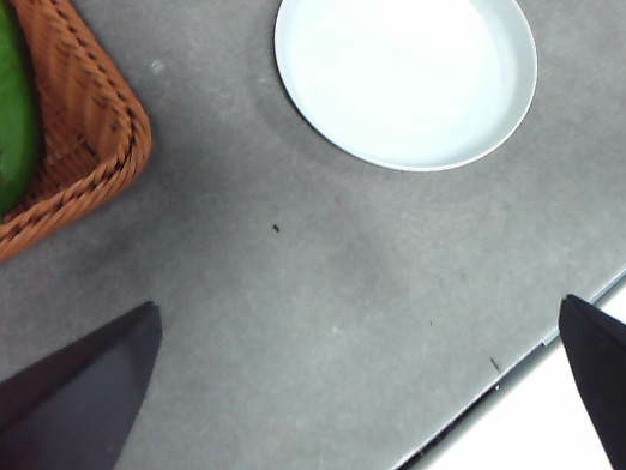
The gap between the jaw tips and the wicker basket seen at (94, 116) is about 0.251 metres.
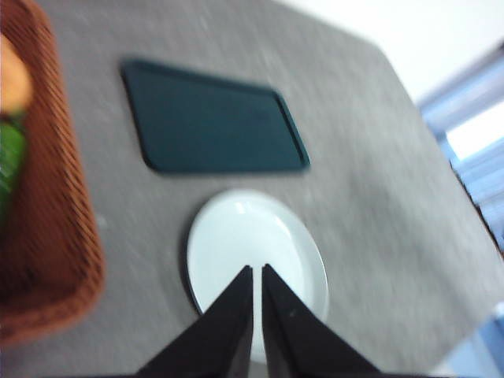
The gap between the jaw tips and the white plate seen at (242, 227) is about 0.293 metres.
